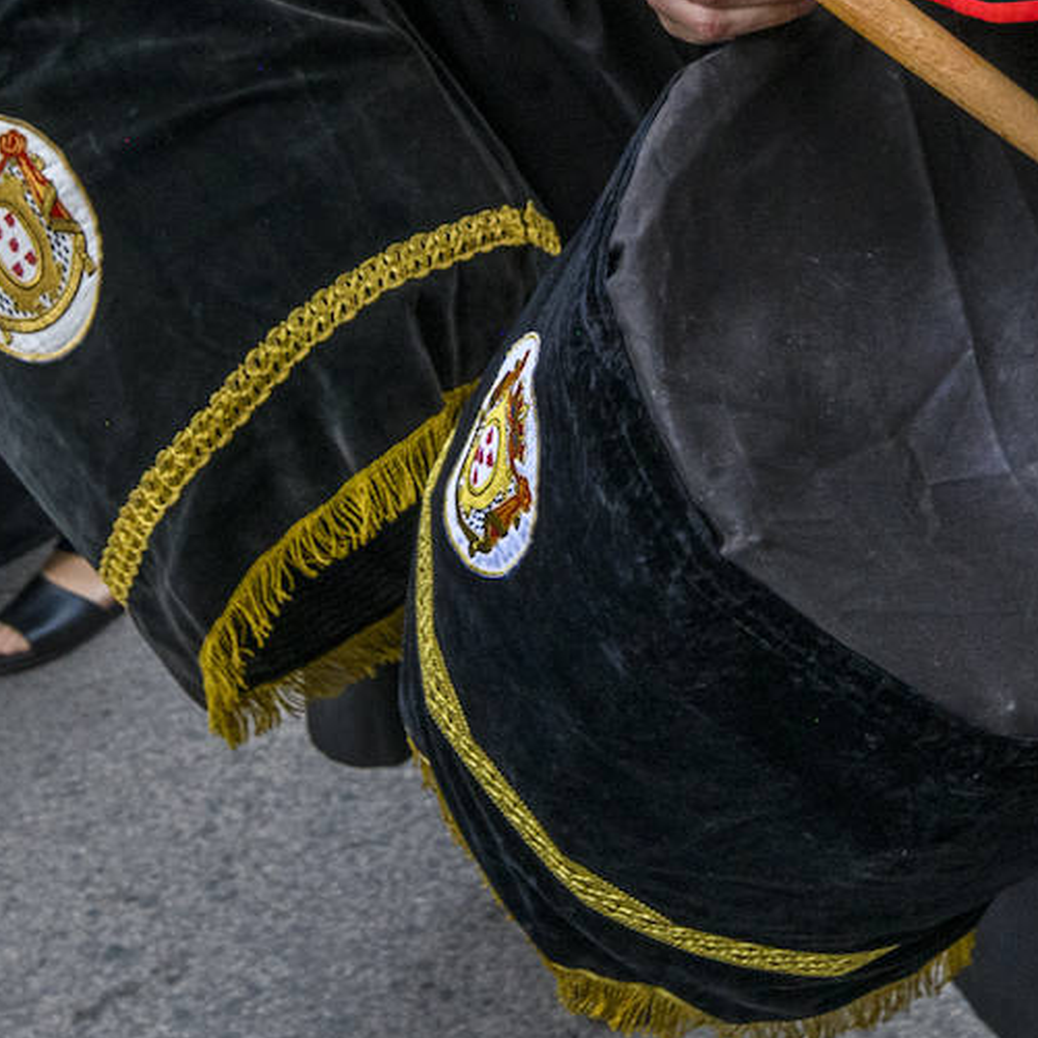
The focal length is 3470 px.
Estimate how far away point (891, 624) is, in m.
1.459
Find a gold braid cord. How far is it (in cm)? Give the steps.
Position in the image: (289, 359)
Edges: (94, 564), (533, 206)
Apparent size = √((533 − 94)² + (564 − 206)²) = 566 px
Physical size ≈ 31.2 cm
Depth = focal length × physical size / apparent size = 3470 × 31.2 / 566 = 191.3 cm
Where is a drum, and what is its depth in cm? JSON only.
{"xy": [854, 539], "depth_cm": 147.7}
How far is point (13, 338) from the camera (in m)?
1.923
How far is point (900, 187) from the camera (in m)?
1.572
